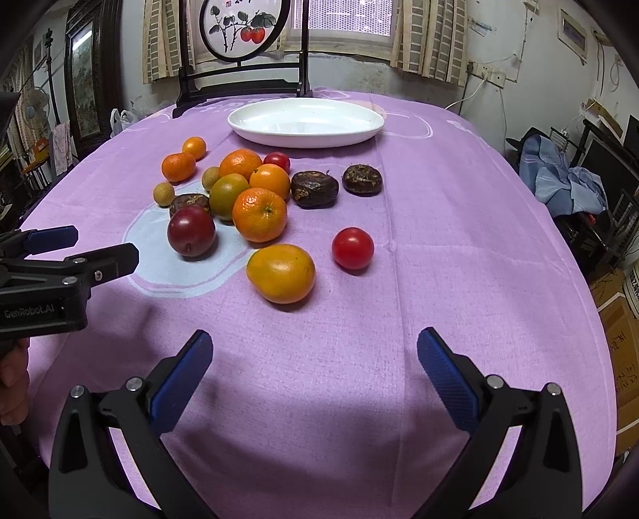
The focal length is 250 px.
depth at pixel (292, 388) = 0.119 m
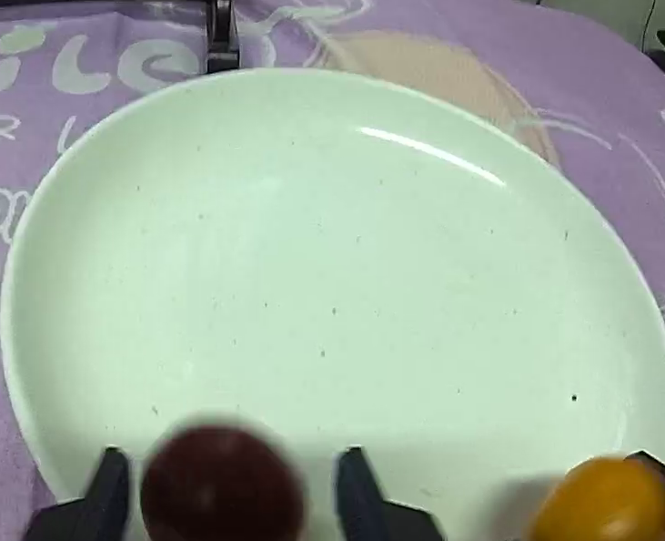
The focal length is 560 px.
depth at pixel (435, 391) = 0.198 m
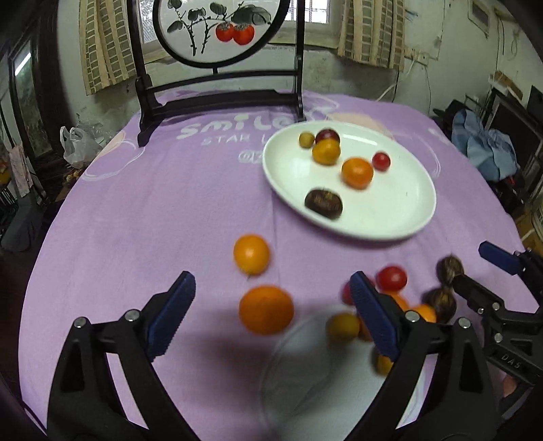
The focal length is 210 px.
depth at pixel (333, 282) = 0.189 m
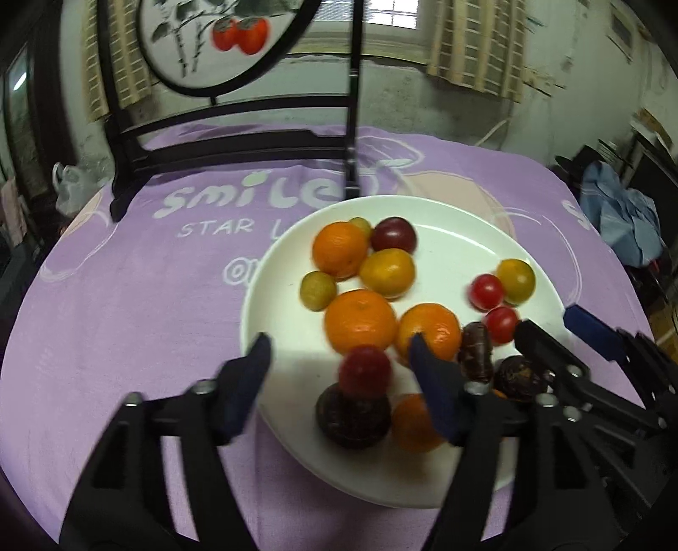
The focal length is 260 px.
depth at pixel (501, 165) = 0.355 m
